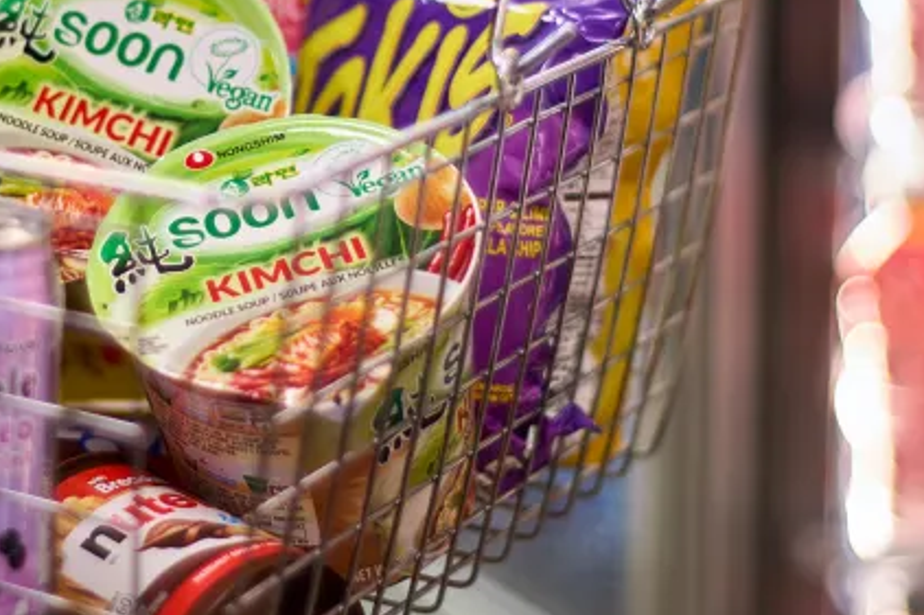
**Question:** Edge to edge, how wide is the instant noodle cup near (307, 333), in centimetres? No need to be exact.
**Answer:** I'd put it at 10 centimetres.

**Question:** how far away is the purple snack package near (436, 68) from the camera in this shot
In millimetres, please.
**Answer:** That's 879 millimetres.

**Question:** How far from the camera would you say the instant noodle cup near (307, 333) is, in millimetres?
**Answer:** Around 746 millimetres.

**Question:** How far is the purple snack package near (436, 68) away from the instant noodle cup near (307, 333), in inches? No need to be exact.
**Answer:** Just about 6 inches.

